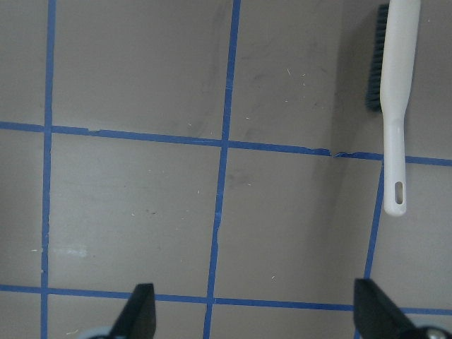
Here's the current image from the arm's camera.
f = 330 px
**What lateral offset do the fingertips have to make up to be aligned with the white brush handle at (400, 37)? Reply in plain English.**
The left/right gap between the gripper fingers and the white brush handle at (400, 37) measures 7.8 inches right.

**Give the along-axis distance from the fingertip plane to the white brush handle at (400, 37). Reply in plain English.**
For the fingertips to be even with the white brush handle at (400, 37), the arm must advance 10.4 inches.

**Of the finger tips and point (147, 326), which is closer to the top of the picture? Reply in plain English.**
The finger tips are closer to the top edge than point (147, 326).

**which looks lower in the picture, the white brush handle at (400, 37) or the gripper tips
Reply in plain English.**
The gripper tips are lower in the picture.

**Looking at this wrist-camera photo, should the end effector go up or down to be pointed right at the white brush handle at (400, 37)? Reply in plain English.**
To face the white brush handle at (400, 37) head-on, the arm should shift in its camera frame up.

